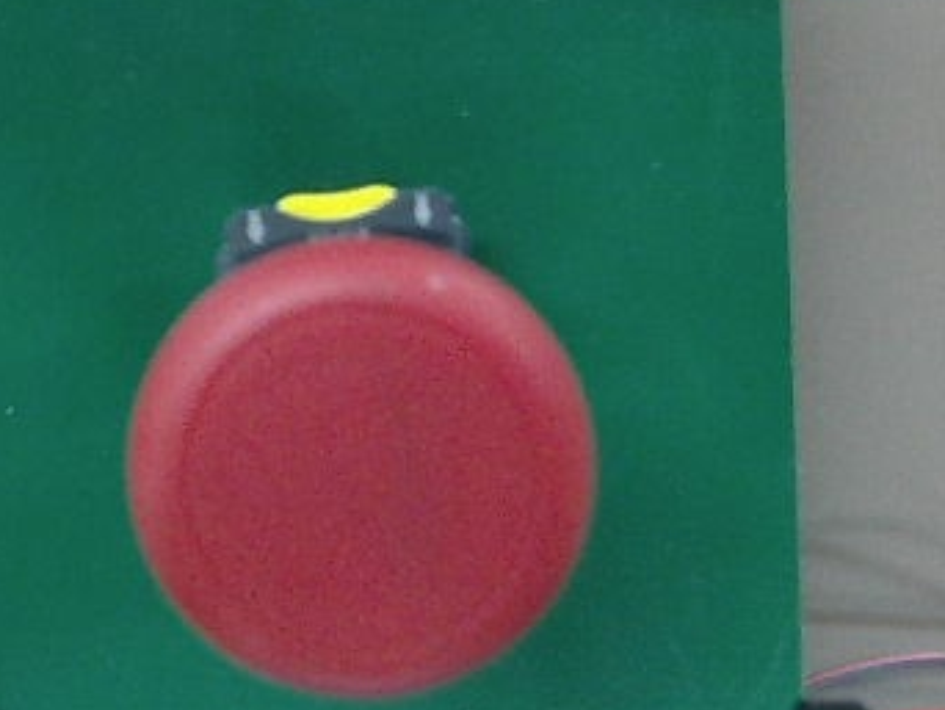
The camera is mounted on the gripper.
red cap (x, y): (366, 479)
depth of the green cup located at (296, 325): not in frame
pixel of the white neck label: white neck label not visible
